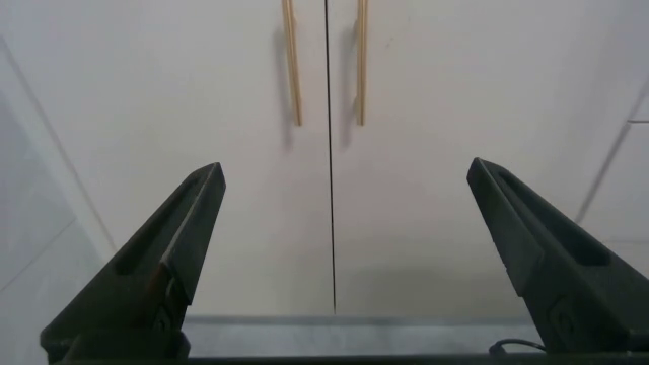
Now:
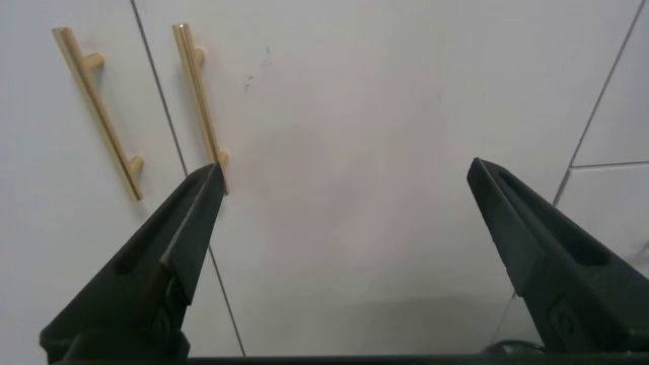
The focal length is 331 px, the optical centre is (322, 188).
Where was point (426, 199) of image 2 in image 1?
[507, 139]
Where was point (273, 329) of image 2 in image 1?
[368, 248]
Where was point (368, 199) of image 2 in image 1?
[465, 136]
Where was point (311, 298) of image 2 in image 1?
[404, 221]
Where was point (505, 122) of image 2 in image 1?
[574, 80]
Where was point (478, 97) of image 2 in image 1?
[556, 61]
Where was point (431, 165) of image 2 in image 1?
[515, 112]
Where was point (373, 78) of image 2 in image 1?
[486, 43]
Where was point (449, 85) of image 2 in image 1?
[537, 51]
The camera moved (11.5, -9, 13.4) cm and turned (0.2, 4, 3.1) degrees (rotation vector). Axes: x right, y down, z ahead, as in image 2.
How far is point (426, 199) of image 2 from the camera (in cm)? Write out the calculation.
Match in image 1: (507, 139)
Lens distortion: small
Corrected for the turn = (507, 139) rotated by (-0.2, -4, -3.1) degrees = (475, 133)
Disparity in y = 133 - 199 = -66 px
Pixels from centre = 133 - 188 = -55 px
Depth = (focal length * move down - pixels from centre * move ahead) / disparity = (331 * (-9) - (-55) * 13.4) / (-66) = (-2979 - (-737)) / (-66) = -2242 / (-66) = 34.0 cm
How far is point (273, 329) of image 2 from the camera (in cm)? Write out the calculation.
Match in image 1: (368, 248)
Lens distortion: small
Corrected for the turn = (368, 248) rotated by (-0.2, -4, -3.1) degrees = (348, 247)
Disparity in y = 247 - 329 = -82 px
Pixels from centre = 247 - 188 = 59 px
Depth = (focal length * move down - pixels from centre * move ahead) / disparity = (331 * (-9) - 59 * 13.4) / (-82) = (-2979 - 790.6) / (-82) = -3769.6 / (-82) = 46.0 cm
